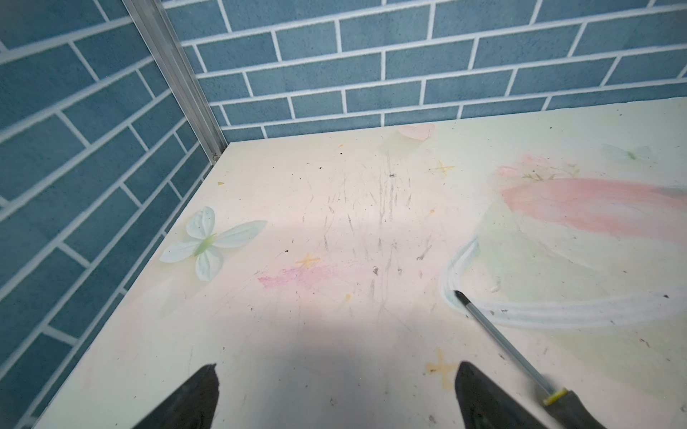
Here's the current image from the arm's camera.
Determine the lateral and vertical displacement of the end effector required to align it with the screwdriver in the tool frame. Right 12.9 cm, down 5.3 cm.
Along the approach direction, how far must the gripper still advance to reach the screwdriver? 1.6 cm.
